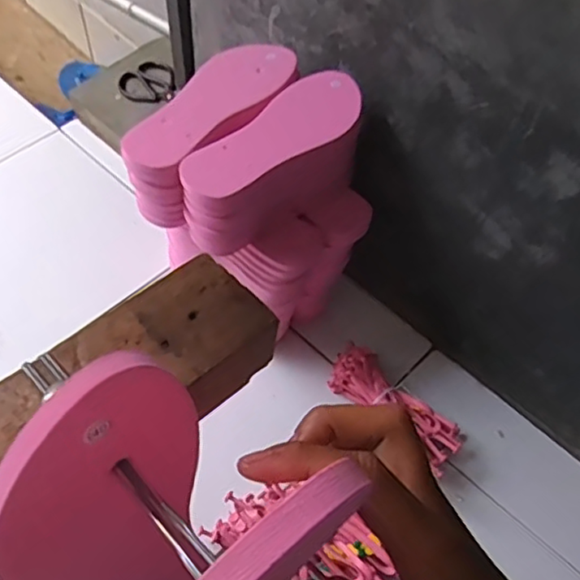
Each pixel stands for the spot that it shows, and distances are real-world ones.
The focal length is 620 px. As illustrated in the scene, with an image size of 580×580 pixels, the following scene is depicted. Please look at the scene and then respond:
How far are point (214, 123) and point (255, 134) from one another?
0.050 m

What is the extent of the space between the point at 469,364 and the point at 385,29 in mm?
461

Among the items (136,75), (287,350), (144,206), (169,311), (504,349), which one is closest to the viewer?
(169,311)

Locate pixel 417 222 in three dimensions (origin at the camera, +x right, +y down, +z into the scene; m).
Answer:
(0.167, -0.086, 0.827)

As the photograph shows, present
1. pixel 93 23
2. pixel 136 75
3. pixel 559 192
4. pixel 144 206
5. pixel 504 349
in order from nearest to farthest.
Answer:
1. pixel 559 192
2. pixel 144 206
3. pixel 504 349
4. pixel 136 75
5. pixel 93 23

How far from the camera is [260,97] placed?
0.746 meters

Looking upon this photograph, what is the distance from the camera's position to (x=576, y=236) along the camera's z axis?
26.26 inches

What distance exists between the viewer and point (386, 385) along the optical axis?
85.4cm

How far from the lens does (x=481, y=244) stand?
0.770 meters

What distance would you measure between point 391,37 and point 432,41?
0.056m

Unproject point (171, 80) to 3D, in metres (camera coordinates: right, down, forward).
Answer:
(-0.211, -0.369, 1.152)

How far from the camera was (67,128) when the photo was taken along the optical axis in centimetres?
118.4

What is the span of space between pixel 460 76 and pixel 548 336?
323 mm

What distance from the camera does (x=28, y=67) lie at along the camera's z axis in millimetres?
1539

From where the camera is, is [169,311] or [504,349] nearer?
[169,311]

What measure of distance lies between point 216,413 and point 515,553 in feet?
1.436

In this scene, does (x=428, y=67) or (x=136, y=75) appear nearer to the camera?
(x=428, y=67)

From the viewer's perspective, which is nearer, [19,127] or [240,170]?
[240,170]

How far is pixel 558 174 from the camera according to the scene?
0.649 m

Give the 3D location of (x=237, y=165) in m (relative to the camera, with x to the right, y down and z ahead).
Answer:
(-0.056, -0.130, 0.681)

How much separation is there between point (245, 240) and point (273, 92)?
176mm

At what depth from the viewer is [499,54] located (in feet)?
2.084

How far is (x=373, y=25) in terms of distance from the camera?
731mm
